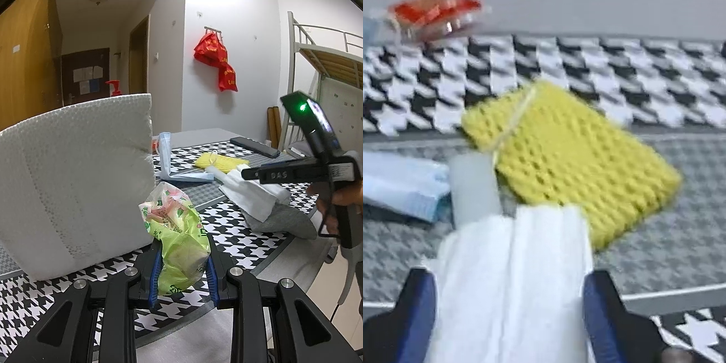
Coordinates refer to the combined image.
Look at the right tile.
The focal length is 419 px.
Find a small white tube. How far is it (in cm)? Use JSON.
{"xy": [475, 189], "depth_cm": 19.7}
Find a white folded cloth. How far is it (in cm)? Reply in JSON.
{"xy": [515, 349], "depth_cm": 11.2}
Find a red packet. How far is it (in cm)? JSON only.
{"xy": [436, 12], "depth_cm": 32.3}
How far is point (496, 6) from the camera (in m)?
0.38
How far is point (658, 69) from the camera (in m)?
0.30
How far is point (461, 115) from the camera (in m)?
0.26
